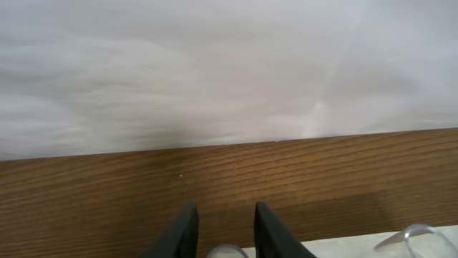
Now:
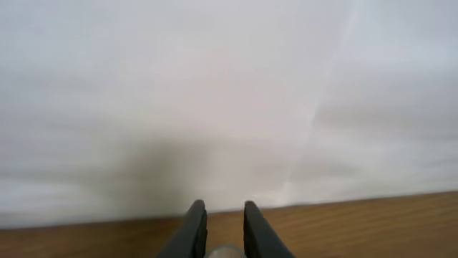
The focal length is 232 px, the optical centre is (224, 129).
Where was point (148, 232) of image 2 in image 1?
[147, 164]
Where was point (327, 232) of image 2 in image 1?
[370, 165]
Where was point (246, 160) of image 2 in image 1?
[273, 59]
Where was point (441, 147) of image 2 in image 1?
out of view
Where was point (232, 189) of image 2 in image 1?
[252, 108]
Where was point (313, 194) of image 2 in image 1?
[353, 120]
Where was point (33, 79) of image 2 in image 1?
out of view
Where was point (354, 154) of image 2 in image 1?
[421, 55]
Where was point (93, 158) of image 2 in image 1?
[56, 47]
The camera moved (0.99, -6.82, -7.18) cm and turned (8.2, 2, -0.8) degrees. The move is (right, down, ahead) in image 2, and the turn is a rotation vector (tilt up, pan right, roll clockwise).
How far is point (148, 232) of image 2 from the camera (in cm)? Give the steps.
In image 1: (147, 164)
Lens distortion: small
Without the rotation = (147, 164) rotated by (-8.2, -2, 0.8) degrees = (134, 198)
Shift in y = 198 - 232 = -34 px
Pixels from centre = 198 - 129 = 69 px
Depth = (focal length · move down - pixels from centre · move ahead) / shift = (232 · (-6.82) - 69 · (-7.18)) / (-34) = (-1582.24 - (-495.42)) / (-34) = -1086.82 / (-34) = 32.0 cm
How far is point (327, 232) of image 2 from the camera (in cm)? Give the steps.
In image 1: (370, 165)
Lens distortion: small
Without the rotation = (370, 165) rotated by (-8.2, -2, 0.8) degrees = (363, 201)
Shift in x = 363 - 327 = 36 px
Pixels from centre = 363 - 224 = 139 px
Depth = (focal length · move right - pixels from centre · move ahead) / shift = (232 · 0.99 - 139 · (-7.18)) / 36 = (229.68 - (-998.02)) / 36 = 1227.7 / 36 = 34.1 cm
